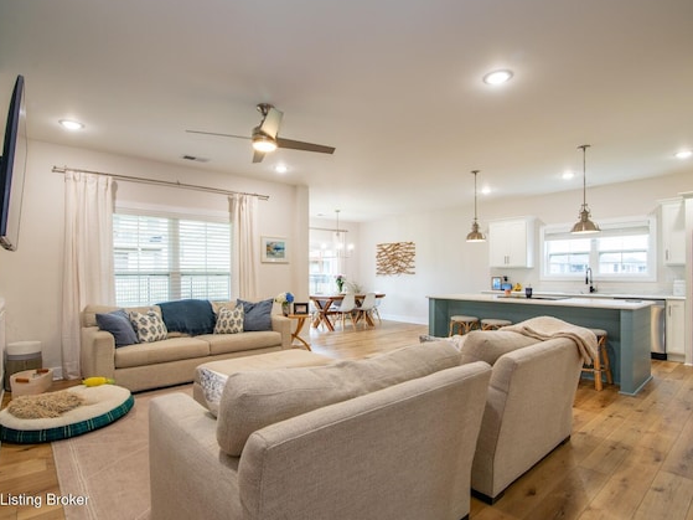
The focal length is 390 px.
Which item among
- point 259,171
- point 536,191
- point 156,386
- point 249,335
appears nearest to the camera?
point 156,386

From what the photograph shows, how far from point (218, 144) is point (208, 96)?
1.22 m

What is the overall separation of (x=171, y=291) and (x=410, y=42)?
4.27 metres

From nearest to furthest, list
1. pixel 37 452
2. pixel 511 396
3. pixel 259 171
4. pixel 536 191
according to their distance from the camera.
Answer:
pixel 511 396 < pixel 37 452 < pixel 259 171 < pixel 536 191

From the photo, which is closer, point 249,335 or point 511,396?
point 511,396

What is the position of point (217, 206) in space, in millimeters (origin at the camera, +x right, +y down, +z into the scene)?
(-1844, -761, 5538)

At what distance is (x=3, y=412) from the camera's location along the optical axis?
2835 millimetres

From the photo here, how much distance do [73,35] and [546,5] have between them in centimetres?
271

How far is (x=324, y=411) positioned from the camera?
1.14 metres

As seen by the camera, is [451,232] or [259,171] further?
[451,232]

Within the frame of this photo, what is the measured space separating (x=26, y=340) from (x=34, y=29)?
331cm

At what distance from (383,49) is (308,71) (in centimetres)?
58

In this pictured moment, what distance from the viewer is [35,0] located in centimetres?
203

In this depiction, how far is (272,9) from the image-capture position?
209 centimetres

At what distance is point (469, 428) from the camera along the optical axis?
1694 mm

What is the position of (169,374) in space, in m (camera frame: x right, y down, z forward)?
(-1.81, 1.17, 3.97)

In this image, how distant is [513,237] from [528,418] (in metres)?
5.52

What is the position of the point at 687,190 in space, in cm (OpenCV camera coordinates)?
(479, -97, 545)

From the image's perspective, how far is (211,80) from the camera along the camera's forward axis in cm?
285

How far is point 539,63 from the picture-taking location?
2.62 meters

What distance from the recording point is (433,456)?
1.51 meters

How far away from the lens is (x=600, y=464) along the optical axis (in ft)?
7.91

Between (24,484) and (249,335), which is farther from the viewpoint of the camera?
(249,335)
